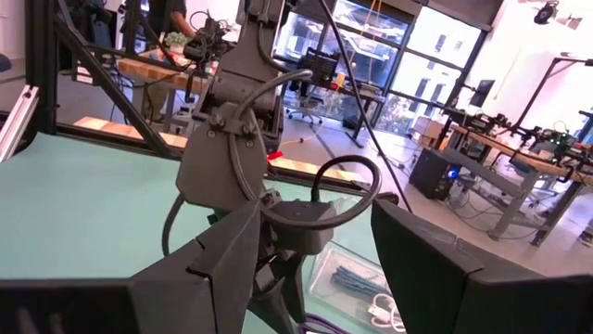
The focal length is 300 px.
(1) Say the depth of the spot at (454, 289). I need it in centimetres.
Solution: about 6 centimetres
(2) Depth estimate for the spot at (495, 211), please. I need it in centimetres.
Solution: about 306 centimetres
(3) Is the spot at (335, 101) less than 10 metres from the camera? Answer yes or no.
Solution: yes
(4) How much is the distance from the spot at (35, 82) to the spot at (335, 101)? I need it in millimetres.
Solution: about 4272 millimetres
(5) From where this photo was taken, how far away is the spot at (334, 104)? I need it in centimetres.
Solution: about 459 centimetres
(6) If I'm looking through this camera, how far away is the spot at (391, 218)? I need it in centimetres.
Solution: about 9 centimetres
